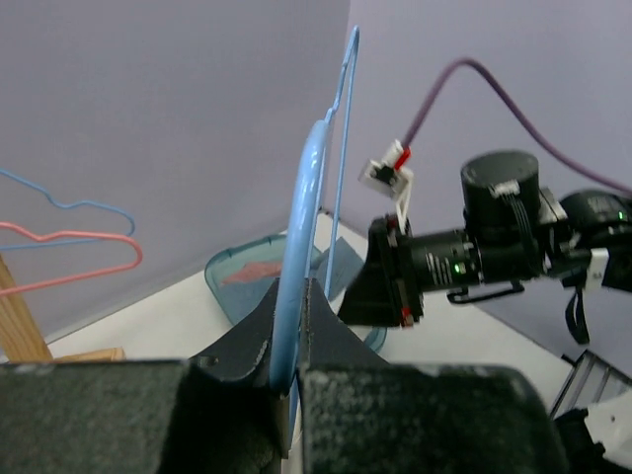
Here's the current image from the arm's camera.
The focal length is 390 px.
Less than 50 in from the camera: is that where the spot at pixel [102, 318] is? True or false?

True

Less than 75 in from the camera: is that where the spot at pixel [434, 214] is? True or false?

True

Less than 40 in from the camera: is that where the spot at pixel [63, 260] is? True or false?

True

Less than 40 in from the camera: is that where the spot at pixel [165, 118] is? True or false?

True

